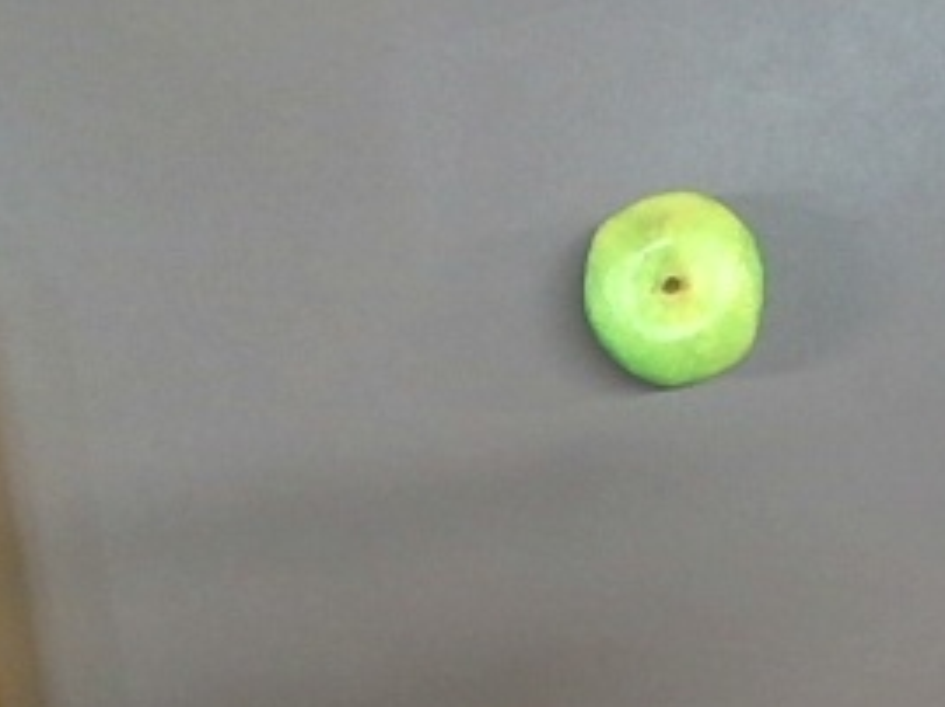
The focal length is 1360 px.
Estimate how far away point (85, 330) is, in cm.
61.7
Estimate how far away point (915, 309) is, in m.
0.603
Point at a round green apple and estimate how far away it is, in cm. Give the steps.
Position in the image: (677, 267)
Edges: (675, 194), (675, 386)
Apparent size = 386 − 194 = 192 px
Real size ≈ 7.7 cm
Distance = focal length × real size / apparent size = 1360 × 7.7 / 192 = 54.5 cm
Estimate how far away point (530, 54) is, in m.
0.586
